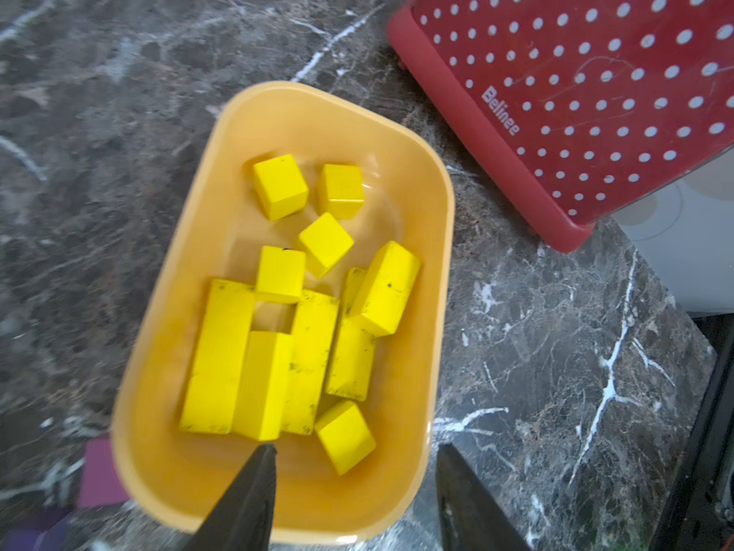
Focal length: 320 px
1. Would a 20 cm advance of the TCP along its approach vector fall short of the cubes?
No
2. camera image wise should i go up or down to be aiming at the bowl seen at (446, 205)
Up, in the camera frame.
3. With respect to the gripper, is the bowl located on the left or on the right?
Going by the photo, right.
4. What lateral offset separates the cubes from the gripper's fingertips?
Around 5.3 cm to the left.
